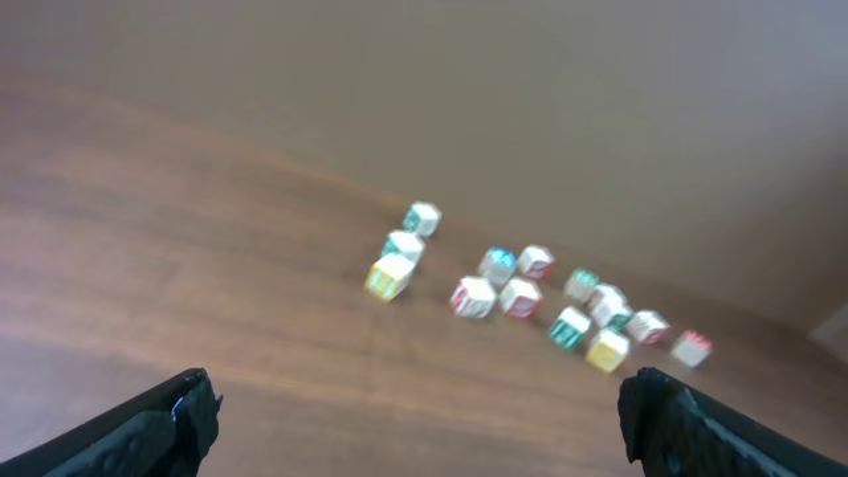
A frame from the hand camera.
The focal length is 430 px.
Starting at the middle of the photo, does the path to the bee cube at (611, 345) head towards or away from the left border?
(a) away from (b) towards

a

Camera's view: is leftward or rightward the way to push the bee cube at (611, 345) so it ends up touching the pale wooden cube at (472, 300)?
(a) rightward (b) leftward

b

